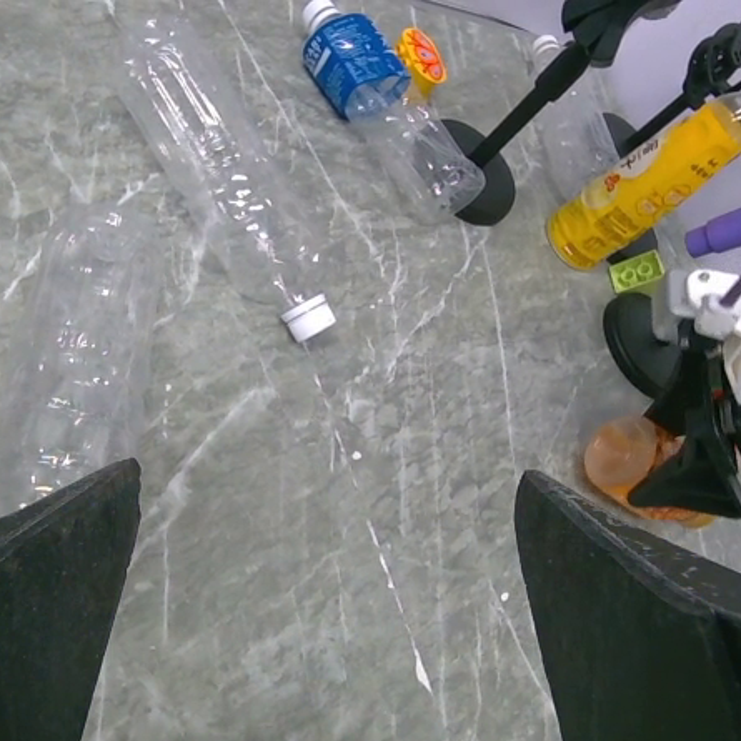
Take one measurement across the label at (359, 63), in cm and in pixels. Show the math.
Physical span: about 6.5 cm
Opposite edges: (322, 89), (387, 44)
Apparent span = sqrt((387 - 322)^2 + (89 - 44)^2) = 79 px
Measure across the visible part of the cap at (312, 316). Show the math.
Physical span: about 2.8 cm
Opposite edges: (291, 329), (328, 307)
Apparent span = sqrt((328 - 291)^2 + (329 - 307)^2) = 43 px
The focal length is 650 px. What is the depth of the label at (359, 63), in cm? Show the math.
Depth = focal length * physical span / apparent span = 650 * 6.5 / 79 = 53.5 cm
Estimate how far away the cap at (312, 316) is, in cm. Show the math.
Depth = focal length * physical span / apparent span = 650 * 2.8 / 43 = 42.3 cm
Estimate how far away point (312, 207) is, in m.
0.494
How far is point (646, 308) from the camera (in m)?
0.652
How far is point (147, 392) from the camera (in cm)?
37.3
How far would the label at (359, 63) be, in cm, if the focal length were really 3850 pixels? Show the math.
Depth = focal length * physical span / apparent span = 3850 * 6.5 / 79 = 316.8 cm
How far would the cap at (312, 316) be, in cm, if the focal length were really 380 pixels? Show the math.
Depth = focal length * physical span / apparent span = 380 * 2.8 / 43 = 24.7 cm
